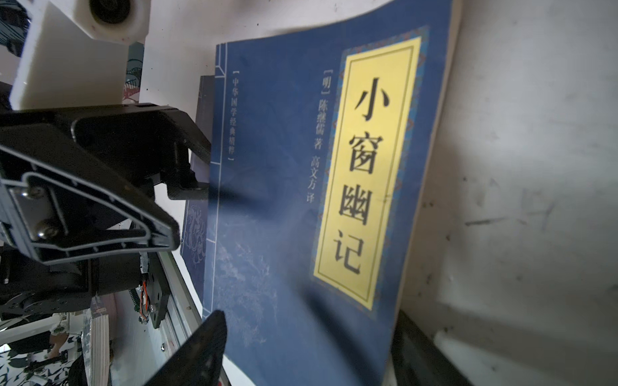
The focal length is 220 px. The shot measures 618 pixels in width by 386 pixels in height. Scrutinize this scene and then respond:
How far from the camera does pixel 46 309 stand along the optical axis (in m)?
0.27

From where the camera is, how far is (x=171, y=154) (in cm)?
16.7

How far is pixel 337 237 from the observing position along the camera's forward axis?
9.6cm

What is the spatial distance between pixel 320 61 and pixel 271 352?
5.66 inches

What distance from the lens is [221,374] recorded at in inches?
8.03

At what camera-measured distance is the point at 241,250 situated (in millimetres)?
140

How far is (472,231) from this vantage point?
0.08 meters

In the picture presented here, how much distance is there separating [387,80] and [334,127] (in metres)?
0.03

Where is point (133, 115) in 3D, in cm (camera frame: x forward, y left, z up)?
(14.5, 11.4, 4.7)

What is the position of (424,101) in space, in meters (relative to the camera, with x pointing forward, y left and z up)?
(0.072, -0.037, 0.027)

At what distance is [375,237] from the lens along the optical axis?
3.42 inches

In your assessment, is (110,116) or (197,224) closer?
(110,116)

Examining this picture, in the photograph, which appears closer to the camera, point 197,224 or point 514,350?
point 514,350

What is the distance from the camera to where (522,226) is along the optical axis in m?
0.07

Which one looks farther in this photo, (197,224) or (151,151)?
(197,224)

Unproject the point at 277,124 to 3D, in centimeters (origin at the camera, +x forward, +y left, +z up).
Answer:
(11.3, 1.6, 3.2)

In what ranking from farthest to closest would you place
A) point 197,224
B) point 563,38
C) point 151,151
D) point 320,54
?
1. point 197,224
2. point 151,151
3. point 320,54
4. point 563,38

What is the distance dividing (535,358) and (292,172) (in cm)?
10.4

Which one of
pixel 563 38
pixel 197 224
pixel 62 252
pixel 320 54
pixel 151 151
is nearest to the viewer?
pixel 563 38

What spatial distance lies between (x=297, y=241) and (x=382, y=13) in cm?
9.3

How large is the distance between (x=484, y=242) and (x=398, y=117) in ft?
0.17

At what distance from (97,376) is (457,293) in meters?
0.75

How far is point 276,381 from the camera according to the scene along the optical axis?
127 mm
